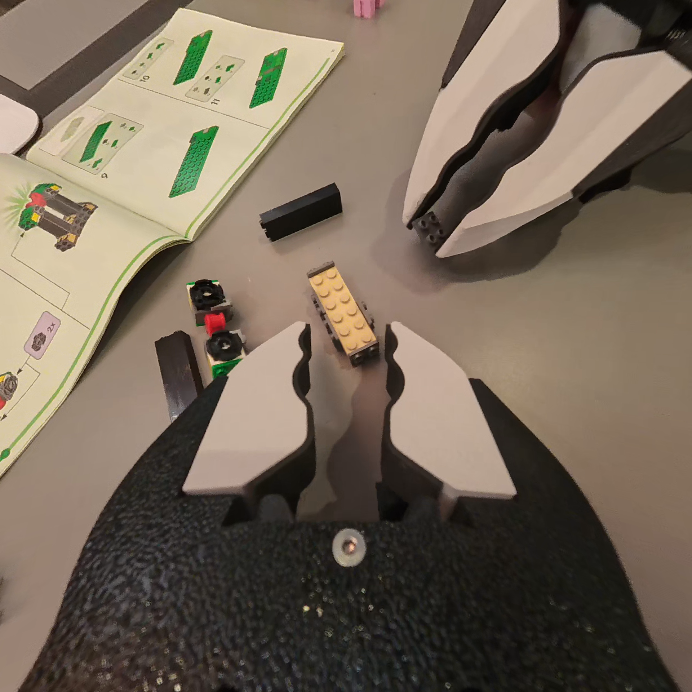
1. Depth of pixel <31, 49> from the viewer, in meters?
0.282 meters
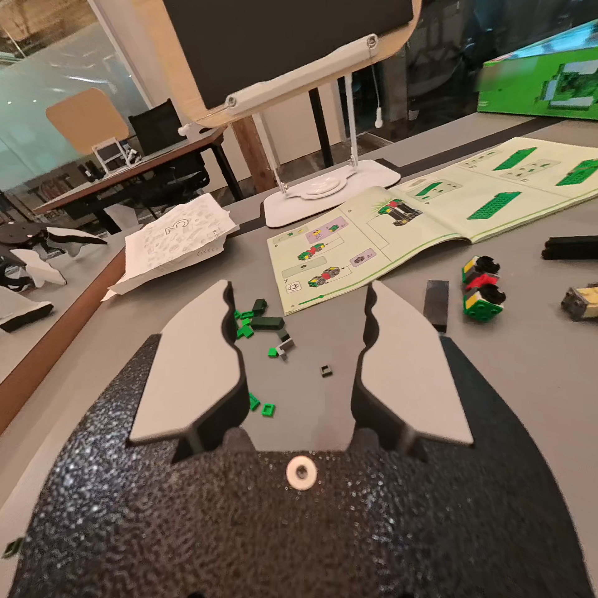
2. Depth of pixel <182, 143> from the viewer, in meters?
1.815 meters
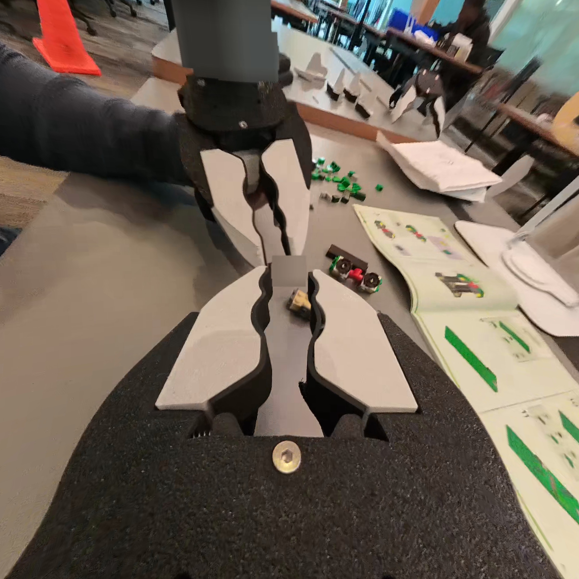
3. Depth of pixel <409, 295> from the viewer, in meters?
0.280 meters
